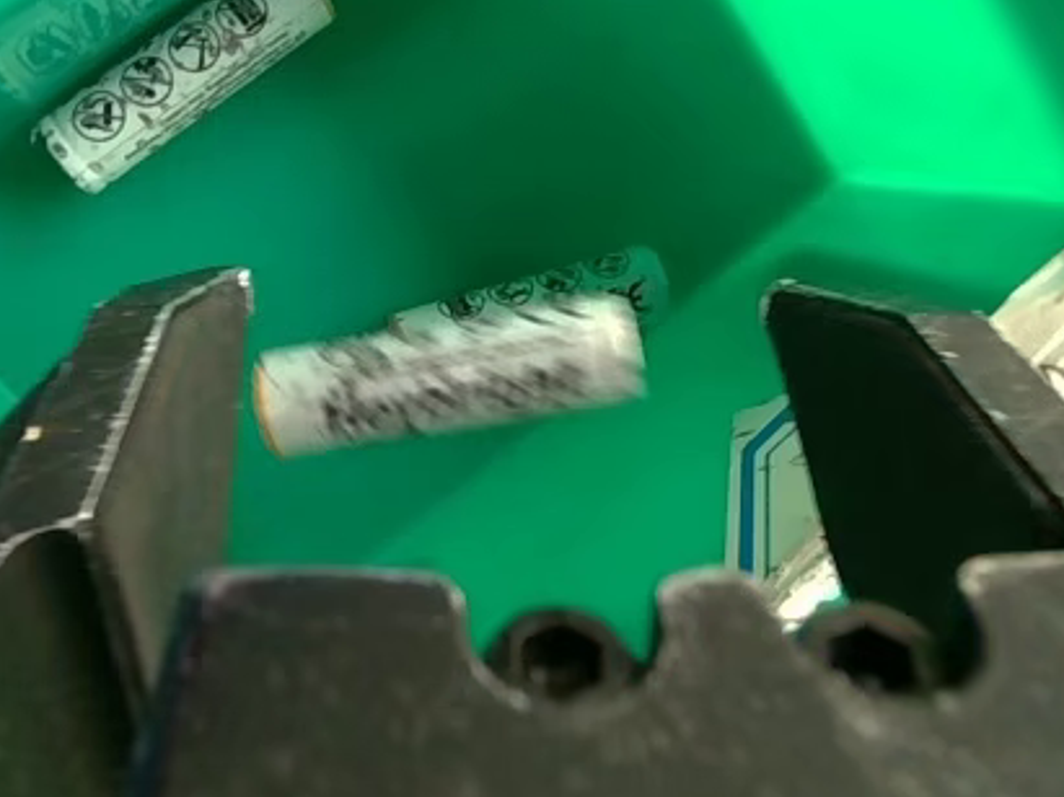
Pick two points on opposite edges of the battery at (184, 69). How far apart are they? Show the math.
Actual span: about 1.5 cm
Opposite edges: (160, 35), (211, 106)
Span in the image = sqrt((211 - 160)^2 + (106 - 35)^2) = 87 px
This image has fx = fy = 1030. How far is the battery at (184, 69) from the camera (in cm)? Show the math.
Depth = focal length * actual span / span in the image = 1030 * 1.5 / 87 = 17.8 cm
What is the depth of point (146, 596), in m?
0.067
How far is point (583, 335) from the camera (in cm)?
16.0
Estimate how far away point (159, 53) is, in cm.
17.9
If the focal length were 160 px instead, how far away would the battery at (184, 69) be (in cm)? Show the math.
Depth = focal length * actual span / span in the image = 160 * 1.5 / 87 = 2.8 cm
